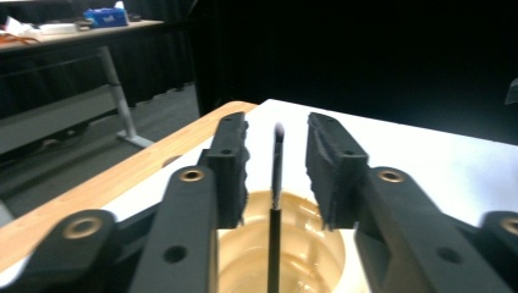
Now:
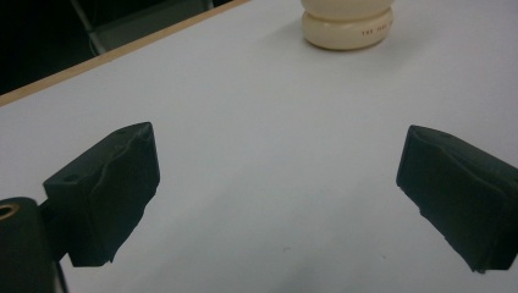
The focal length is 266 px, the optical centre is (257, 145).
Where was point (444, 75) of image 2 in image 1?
out of view
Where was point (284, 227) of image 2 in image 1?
out of view
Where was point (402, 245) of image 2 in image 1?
out of view
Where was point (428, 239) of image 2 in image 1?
out of view
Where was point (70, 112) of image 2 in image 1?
out of view
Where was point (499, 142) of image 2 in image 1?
out of view
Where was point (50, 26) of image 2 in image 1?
out of view
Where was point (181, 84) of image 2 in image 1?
out of view
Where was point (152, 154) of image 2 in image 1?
on the gripper
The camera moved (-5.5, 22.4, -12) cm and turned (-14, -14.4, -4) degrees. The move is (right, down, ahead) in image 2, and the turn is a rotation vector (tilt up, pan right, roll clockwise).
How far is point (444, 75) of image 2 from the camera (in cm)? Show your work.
Same point in image 1: out of view, so can't triangulate
Depth ~ 24.1 cm
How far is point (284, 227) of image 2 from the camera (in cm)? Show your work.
Same point in image 1: out of view, so can't triangulate
Depth ~ 15.5 cm
